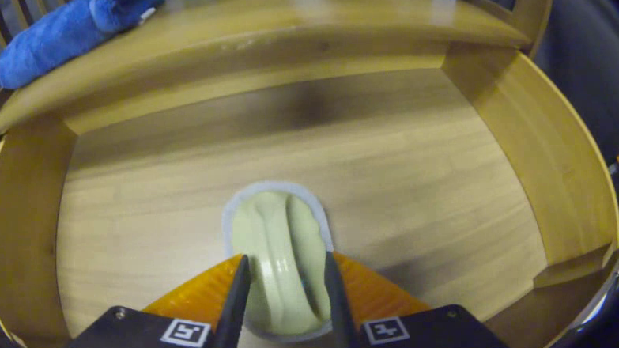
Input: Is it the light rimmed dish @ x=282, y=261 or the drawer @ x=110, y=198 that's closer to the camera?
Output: The light rimmed dish.
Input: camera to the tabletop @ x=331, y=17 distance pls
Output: 14.0 cm.
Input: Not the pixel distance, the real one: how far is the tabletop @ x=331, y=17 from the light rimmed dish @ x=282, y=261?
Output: 17.9 cm.
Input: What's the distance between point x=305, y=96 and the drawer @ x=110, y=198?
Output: 23.1 cm.
